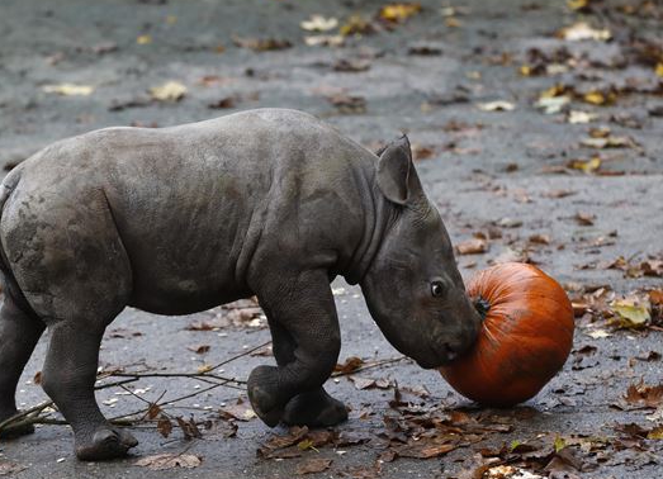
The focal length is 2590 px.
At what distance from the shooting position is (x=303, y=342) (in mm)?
11460

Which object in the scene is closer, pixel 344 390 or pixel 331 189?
pixel 331 189

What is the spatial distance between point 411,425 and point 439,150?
11.2 metres

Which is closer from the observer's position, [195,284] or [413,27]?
[195,284]

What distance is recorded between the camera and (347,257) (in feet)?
37.9

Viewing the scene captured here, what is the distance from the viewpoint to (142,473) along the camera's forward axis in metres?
11.1

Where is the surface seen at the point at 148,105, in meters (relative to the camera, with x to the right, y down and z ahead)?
(-1.83, -1.34, 25.91)

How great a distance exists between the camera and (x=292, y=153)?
11373 mm

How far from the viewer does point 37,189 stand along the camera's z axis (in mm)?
11016

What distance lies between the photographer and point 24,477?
36.7ft

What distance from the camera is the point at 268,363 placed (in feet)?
46.9

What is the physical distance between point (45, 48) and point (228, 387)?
54.8 ft

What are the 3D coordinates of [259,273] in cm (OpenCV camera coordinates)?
(-31, 15, 1124)

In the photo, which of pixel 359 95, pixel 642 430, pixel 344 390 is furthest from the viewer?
pixel 359 95

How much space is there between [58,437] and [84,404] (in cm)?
91

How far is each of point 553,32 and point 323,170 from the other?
755 inches

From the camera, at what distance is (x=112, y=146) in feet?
37.3

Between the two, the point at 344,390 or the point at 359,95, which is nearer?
the point at 344,390

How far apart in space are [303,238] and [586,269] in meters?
5.83

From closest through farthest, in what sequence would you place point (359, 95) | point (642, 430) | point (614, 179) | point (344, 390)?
1. point (642, 430)
2. point (344, 390)
3. point (614, 179)
4. point (359, 95)

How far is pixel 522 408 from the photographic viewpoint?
12.2m

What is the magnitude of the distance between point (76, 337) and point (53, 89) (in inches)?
637

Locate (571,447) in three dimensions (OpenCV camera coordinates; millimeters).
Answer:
(1006, 875, 10835)
